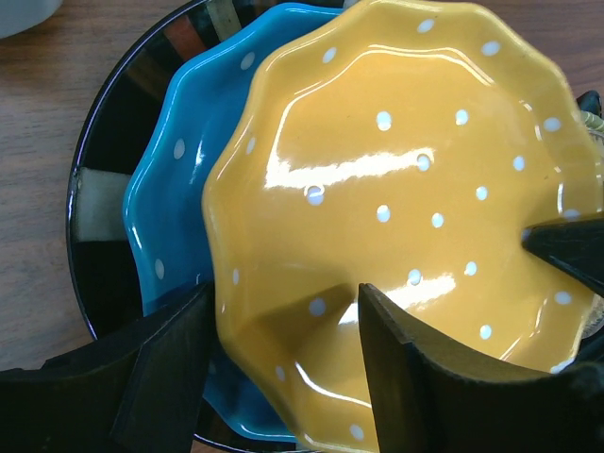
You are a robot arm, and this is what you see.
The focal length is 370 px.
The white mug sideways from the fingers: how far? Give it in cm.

8.5 to the left

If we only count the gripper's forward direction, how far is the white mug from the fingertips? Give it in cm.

5.2

